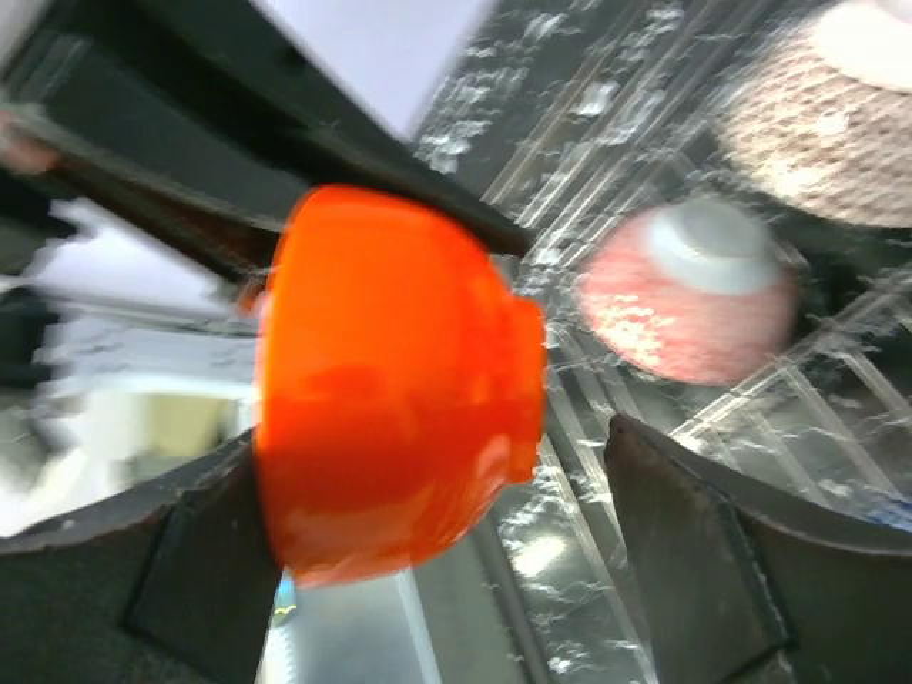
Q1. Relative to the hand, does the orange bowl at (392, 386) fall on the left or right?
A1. Left, judging by the image.

